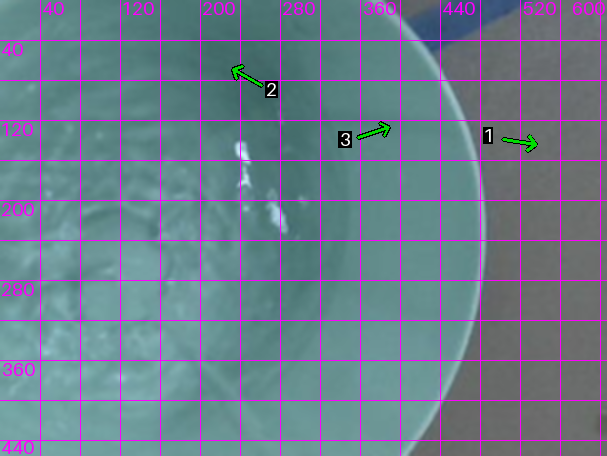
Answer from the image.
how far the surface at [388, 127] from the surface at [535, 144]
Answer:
7.0 cm
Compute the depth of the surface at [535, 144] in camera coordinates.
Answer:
25.3 cm
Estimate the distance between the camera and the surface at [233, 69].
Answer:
20.4 cm
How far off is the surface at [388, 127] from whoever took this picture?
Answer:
19.8 cm
